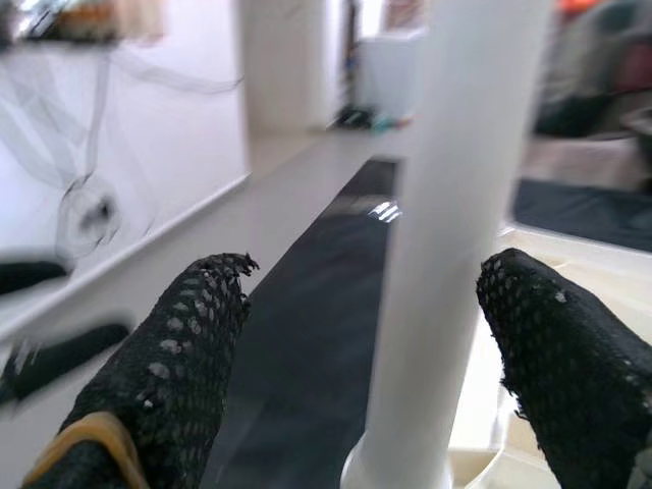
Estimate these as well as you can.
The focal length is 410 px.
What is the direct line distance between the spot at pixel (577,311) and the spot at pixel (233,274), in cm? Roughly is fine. That's roughly 7 centimeters.
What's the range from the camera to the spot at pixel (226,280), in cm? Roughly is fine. It's roughly 9 centimeters from the lens.
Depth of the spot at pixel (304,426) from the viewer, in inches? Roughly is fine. It's 11 inches away.
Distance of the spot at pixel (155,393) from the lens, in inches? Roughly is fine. 2 inches from the camera.
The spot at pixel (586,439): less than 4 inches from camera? Yes.
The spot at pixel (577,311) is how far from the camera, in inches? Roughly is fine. Close to 3 inches.
